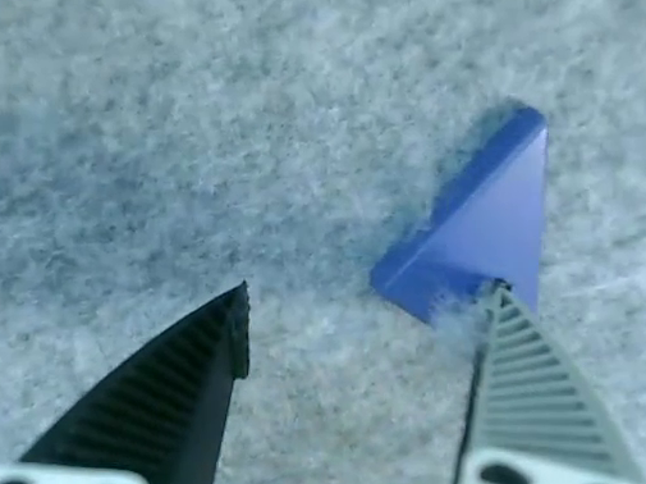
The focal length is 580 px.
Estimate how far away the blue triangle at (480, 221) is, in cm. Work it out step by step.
True span: about 2.8 cm
Edge pixels: (442, 188), (538, 273)
Apparent span = sqrt((538 - 442)^2 + (273 - 188)^2) = 128 px
Depth = focal length * true span / apparent span = 580 * 2.8 / 128 = 12.7 cm
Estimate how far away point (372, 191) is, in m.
0.117
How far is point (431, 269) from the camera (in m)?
0.120
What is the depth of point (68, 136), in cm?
11.2
